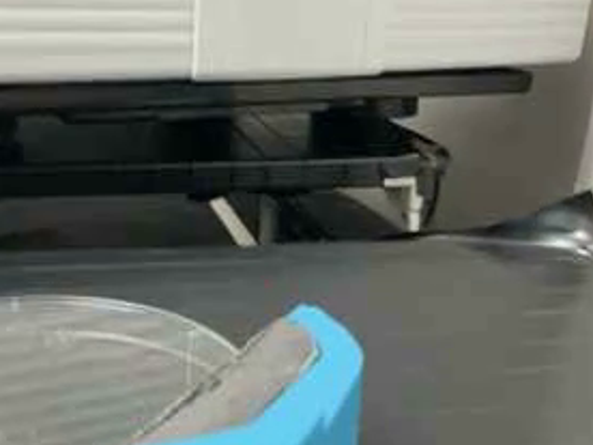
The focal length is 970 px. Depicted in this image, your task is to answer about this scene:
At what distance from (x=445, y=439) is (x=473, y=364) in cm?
3.7

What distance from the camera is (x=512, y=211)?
0.541 m

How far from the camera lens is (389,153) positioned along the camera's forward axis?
43.8 cm

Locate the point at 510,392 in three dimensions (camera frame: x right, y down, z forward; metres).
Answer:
(0.046, 0.037, 0.209)

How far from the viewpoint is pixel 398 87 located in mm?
430

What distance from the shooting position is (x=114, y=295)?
0.253m

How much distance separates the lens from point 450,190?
596mm

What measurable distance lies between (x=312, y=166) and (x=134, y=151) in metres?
0.077

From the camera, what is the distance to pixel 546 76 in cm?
50.4

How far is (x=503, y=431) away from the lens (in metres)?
0.193

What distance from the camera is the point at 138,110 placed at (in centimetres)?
36.9

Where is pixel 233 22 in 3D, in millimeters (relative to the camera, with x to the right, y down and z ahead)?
(-23, -72, 353)

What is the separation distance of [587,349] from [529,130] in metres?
0.305

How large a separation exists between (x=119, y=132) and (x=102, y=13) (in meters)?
0.114

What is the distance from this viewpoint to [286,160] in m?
0.426

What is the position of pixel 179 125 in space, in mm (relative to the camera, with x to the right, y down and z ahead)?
(-56, -46, 460)
